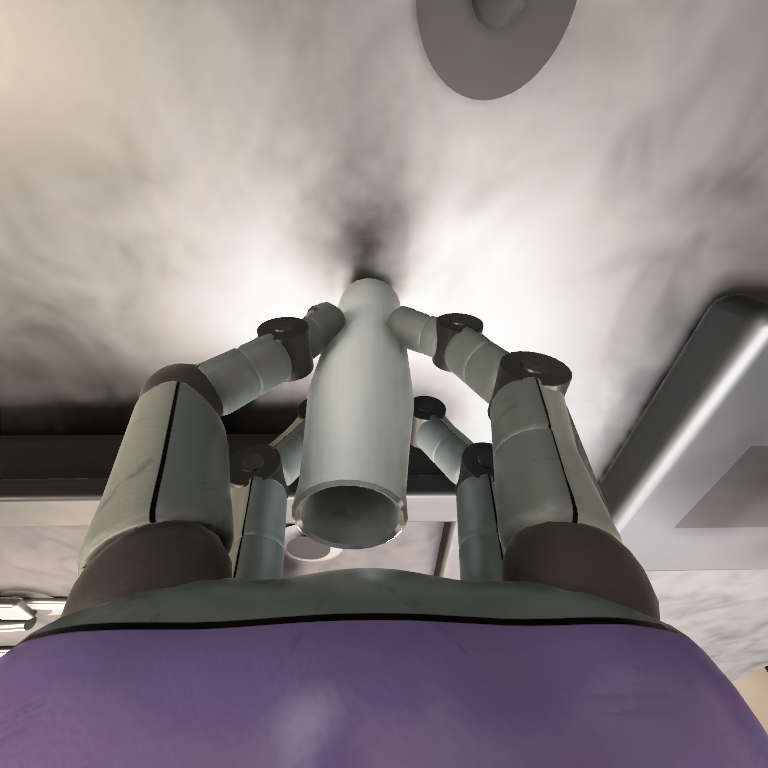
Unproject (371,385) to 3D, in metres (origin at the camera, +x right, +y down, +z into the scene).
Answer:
(-0.003, 0.000, 0.086)

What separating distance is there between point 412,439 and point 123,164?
0.18m

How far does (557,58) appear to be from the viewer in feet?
0.41

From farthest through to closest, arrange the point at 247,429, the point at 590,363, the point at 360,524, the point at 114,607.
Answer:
1. the point at 247,429
2. the point at 590,363
3. the point at 360,524
4. the point at 114,607

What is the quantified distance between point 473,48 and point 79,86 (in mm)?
161

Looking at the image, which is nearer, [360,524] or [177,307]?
[360,524]

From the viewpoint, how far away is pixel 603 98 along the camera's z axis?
13.3cm

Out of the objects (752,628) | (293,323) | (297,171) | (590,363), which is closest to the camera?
(293,323)

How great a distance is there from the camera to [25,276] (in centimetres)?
17.0

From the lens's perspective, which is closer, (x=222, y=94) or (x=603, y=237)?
(x=222, y=94)

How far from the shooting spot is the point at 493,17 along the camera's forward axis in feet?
0.36

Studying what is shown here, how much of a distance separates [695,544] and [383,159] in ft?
1.28

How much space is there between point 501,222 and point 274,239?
4.65 inches

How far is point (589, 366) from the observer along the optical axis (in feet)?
0.69

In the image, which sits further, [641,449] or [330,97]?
[641,449]

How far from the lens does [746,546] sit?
0.907 ft

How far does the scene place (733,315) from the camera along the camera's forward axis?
169mm

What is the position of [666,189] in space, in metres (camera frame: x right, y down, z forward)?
(0.139, -0.096, 0.152)

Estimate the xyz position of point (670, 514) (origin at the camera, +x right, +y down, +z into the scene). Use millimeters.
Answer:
(228, 104, 246)

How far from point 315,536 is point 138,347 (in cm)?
19.4

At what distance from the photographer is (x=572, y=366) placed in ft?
0.69

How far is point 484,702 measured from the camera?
24 mm

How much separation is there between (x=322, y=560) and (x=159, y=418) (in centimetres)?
19.6
